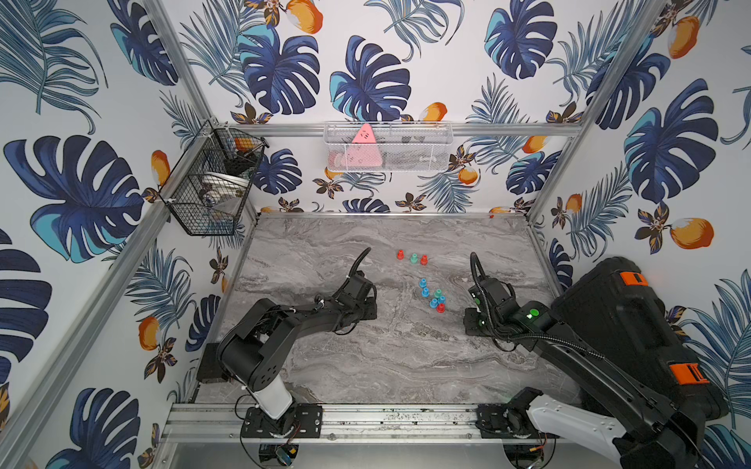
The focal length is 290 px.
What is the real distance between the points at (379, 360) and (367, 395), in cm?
10.0
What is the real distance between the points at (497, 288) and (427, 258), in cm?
48.9
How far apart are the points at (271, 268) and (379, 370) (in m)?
0.539
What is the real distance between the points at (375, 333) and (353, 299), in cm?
22.9
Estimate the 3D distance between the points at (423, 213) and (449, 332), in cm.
55.2
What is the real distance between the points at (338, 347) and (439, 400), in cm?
32.4
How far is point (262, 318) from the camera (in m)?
0.498
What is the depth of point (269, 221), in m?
1.233
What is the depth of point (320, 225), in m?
1.211
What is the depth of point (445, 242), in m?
1.154
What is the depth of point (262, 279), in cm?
104.4
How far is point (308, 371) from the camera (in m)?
0.848
